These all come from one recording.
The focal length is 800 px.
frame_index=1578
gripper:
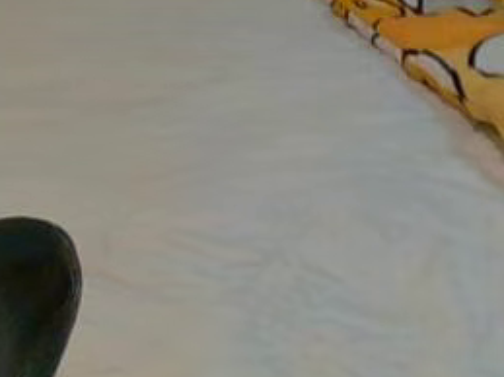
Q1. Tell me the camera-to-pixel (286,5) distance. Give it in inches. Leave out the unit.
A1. 32.8

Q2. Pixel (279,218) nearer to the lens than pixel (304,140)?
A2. yes

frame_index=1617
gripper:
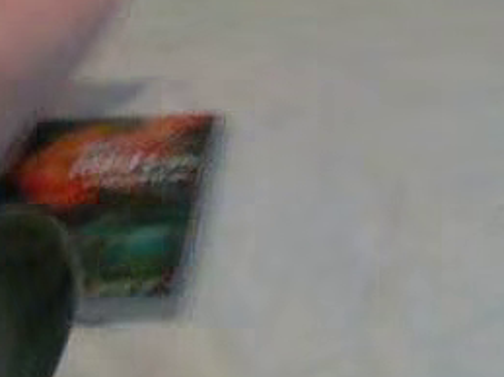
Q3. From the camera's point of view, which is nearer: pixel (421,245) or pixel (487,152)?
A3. pixel (421,245)

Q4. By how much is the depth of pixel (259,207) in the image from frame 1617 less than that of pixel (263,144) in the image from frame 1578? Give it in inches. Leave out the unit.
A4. 3.9

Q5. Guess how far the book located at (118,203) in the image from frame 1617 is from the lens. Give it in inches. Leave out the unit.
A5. 18.5

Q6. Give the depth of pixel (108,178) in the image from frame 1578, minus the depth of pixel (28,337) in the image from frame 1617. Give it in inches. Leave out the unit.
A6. 18.5

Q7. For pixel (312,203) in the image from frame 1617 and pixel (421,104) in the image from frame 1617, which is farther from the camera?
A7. pixel (421,104) in the image from frame 1617

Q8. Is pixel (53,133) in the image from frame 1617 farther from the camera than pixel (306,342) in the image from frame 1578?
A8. yes

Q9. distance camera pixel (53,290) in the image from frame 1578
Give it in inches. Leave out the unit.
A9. 3.8

